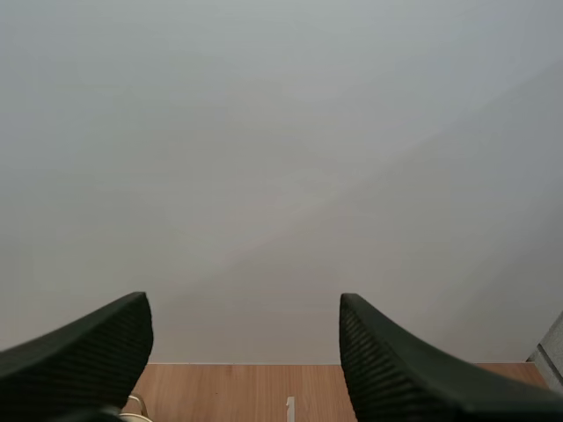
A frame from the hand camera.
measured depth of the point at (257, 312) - 20.9 inches.
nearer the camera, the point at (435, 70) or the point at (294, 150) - The point at (435, 70).
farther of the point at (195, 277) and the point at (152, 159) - The point at (195, 277).
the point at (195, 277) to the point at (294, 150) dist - 9.5 inches.
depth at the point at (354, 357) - 3.8 inches.
